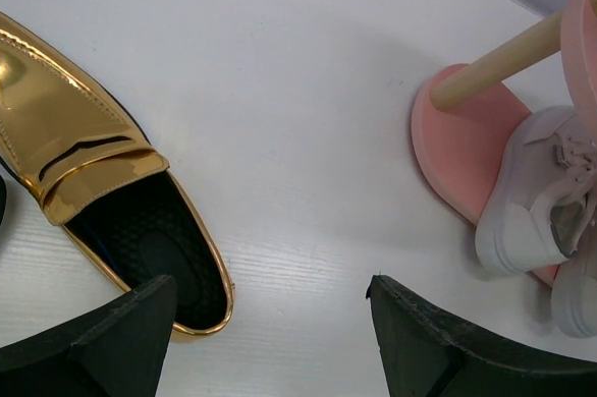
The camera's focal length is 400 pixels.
Does moving the white sneaker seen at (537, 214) to the image centre require decreasing its x-coordinate? yes
Does the white sneaker sit sideways between the shiny gold pointed shoe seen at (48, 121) and the image's right edge? yes
Rotating the picture 90 degrees counterclockwise, which would sit farther left, the shiny gold pointed shoe or the white sneaker? the shiny gold pointed shoe
A gripper starting at the camera moves straight at a fixed speed. Which of the white sneaker or the shiny gold pointed shoe takes less time to reach? the shiny gold pointed shoe
If I slice the image with a vertical cut through the gripper, which piece, right or left, would contain the shiny gold pointed shoe? left
By the rule that equal-sized things look smaller with distance, which of two equal-sized objects at these positions would seem smallest, the shiny gold pointed shoe or the white sneaker? the white sneaker
